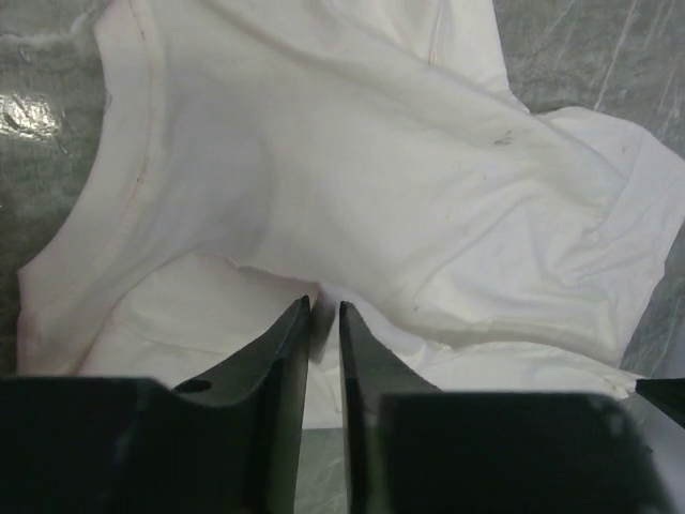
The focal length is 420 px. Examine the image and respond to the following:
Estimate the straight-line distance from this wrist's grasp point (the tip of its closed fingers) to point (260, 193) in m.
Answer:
0.136

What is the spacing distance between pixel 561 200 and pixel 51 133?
42.0 centimetres

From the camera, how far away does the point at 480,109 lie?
33.2 cm

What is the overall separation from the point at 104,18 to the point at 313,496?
370 mm

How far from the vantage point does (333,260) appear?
30.3cm

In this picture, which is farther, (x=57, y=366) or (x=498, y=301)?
(x=498, y=301)

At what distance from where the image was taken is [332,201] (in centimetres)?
29.0

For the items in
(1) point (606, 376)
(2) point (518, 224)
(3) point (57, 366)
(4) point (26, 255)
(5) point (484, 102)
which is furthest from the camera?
(1) point (606, 376)

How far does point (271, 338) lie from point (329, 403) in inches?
9.71

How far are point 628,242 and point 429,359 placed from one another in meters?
0.322

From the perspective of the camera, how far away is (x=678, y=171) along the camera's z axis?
1.700 feet

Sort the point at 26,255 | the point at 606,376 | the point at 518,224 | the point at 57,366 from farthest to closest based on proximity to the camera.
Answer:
the point at 606,376, the point at 518,224, the point at 57,366, the point at 26,255

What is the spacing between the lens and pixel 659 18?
1.357 ft

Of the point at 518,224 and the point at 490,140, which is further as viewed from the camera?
the point at 518,224

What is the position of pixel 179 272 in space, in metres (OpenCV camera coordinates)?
(-0.097, 0.008, 0.251)

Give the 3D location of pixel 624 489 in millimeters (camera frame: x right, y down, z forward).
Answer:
(20, 16, 29)

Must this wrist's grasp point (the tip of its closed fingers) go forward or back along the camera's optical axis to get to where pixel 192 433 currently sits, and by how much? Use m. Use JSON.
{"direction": "back", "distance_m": 0.104}

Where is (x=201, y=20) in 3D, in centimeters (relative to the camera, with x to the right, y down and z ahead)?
(-7.4, -12.7, 22.0)

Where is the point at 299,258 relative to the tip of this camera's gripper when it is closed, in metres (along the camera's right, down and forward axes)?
(-0.023, -0.018, 0.140)

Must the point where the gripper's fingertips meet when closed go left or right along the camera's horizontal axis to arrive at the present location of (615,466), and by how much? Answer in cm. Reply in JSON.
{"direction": "right", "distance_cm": 2.6}

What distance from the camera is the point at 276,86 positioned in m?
0.249

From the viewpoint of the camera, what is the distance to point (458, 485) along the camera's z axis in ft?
0.096

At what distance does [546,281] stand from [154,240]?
15.14 inches

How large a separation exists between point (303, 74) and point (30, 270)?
0.185 metres

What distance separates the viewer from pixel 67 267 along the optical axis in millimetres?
221

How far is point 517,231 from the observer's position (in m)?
0.396

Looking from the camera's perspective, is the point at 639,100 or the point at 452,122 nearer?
the point at 452,122
